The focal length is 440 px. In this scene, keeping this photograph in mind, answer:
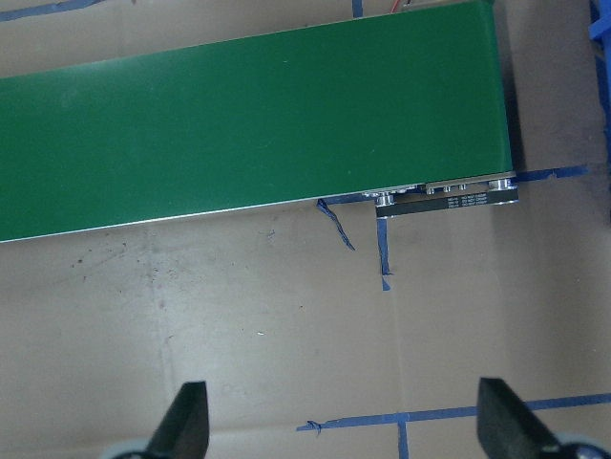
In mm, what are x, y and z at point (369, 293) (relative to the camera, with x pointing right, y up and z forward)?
(66, -67, 472)

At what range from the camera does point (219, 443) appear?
487mm

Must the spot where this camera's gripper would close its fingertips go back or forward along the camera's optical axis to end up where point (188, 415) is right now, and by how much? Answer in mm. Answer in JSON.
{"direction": "back", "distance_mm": 36}

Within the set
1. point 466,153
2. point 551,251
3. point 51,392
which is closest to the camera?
point 466,153

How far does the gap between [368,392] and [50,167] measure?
0.389 meters

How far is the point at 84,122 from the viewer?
0.409 metres

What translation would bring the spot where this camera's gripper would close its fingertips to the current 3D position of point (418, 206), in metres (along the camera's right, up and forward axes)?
(0.090, 0.079, 0.247)

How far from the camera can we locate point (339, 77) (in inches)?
15.53

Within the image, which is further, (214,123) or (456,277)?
(456,277)

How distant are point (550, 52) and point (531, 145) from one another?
0.096m

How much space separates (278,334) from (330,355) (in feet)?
0.199

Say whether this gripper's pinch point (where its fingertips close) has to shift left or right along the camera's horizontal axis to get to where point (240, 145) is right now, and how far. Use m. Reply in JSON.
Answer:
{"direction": "left", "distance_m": 0.073}

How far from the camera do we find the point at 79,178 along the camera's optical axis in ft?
1.349

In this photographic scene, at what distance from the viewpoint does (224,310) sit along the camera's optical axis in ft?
1.577

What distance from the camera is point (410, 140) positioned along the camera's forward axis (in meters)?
0.393

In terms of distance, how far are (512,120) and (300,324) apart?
1.005ft

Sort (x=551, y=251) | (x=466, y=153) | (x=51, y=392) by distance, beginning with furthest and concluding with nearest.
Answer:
(x=51, y=392) > (x=551, y=251) > (x=466, y=153)

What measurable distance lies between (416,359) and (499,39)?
1.120 ft

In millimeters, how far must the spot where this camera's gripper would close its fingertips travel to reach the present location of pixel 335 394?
340

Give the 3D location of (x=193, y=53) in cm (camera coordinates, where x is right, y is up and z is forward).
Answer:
(-10.3, 15.9, 40.0)

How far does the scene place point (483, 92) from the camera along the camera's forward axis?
0.388 m

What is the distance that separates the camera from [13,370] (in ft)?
1.629

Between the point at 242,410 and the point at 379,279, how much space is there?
0.207m

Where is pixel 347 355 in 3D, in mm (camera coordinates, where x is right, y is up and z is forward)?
(43, -134, 476)

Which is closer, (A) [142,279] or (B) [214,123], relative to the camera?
(B) [214,123]

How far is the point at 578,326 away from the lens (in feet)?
1.514
